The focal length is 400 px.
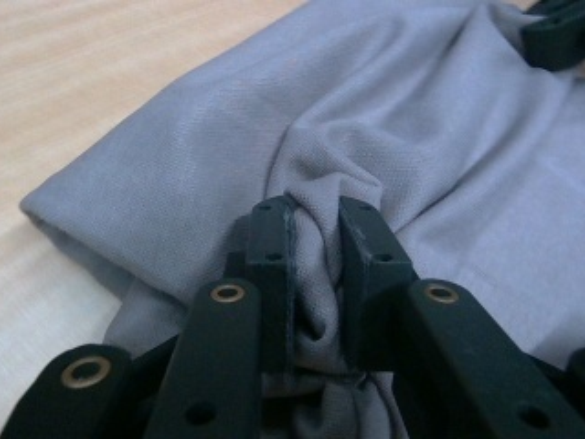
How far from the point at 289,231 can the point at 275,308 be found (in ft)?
0.06

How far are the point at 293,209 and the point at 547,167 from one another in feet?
0.34

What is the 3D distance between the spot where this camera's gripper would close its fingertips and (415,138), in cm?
4.5

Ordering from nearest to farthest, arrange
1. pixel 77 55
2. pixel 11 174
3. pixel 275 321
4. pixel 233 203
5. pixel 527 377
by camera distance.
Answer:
pixel 527 377, pixel 275 321, pixel 233 203, pixel 11 174, pixel 77 55

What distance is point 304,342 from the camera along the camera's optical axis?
8.5 cm

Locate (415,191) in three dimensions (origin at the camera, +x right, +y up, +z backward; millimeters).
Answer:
(33, 8, -108)

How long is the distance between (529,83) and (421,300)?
0.463 feet

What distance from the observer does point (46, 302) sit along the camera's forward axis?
10.6cm

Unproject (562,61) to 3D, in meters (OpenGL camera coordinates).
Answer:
(0.111, 0.065, -0.167)

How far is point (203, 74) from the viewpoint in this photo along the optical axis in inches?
4.81

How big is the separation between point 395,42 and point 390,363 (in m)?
0.12

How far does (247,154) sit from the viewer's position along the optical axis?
0.352 feet

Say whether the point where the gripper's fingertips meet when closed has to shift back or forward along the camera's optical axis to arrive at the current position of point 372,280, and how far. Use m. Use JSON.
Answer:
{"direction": "back", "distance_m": 0.038}

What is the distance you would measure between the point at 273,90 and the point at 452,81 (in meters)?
0.07

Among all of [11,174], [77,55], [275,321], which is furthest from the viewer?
[77,55]

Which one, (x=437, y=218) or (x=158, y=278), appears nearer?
(x=158, y=278)

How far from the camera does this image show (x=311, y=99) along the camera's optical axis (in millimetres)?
128

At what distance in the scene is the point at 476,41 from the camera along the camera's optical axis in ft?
0.53

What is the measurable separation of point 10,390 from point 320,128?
0.345 ft

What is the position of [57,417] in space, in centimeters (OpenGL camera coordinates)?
(-3.0, -2.5, -4.9)

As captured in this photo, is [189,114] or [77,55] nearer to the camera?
[189,114]

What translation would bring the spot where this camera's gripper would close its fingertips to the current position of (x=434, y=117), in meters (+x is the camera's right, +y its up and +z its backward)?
(0.040, 0.039, -0.012)

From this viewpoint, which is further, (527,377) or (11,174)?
(11,174)

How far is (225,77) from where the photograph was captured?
0.12 m

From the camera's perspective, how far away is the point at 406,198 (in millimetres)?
107

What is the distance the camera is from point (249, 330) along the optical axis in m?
0.06

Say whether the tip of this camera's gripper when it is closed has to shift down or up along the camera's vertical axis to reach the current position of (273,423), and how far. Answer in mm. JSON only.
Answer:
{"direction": "down", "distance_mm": 36}
